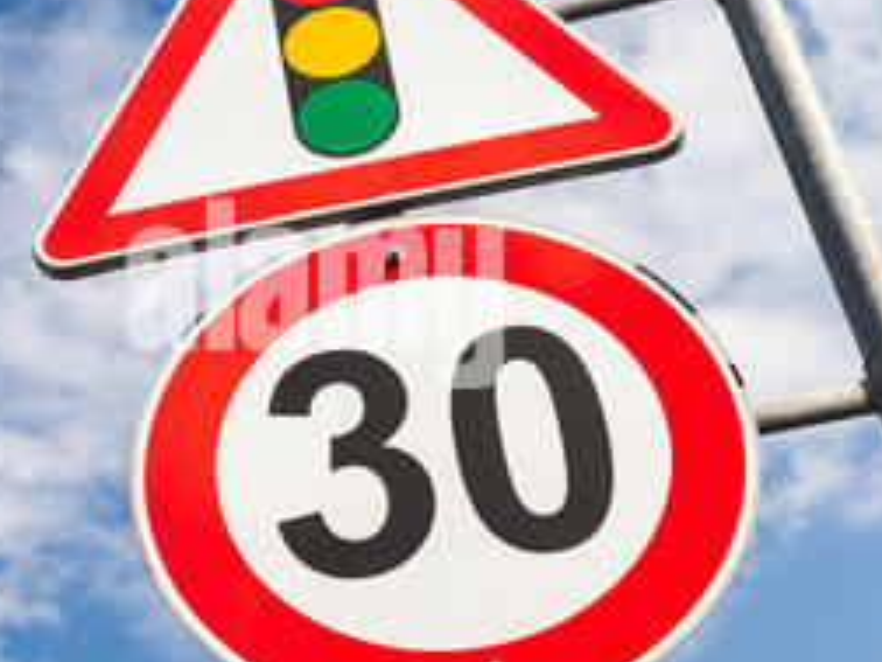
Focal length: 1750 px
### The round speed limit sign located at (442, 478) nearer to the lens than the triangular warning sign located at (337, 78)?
yep

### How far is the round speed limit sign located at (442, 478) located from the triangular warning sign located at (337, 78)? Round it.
2 feet

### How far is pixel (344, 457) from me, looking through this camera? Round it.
6 feet

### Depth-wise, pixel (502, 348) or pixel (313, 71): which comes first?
pixel (502, 348)

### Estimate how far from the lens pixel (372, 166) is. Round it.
7 feet

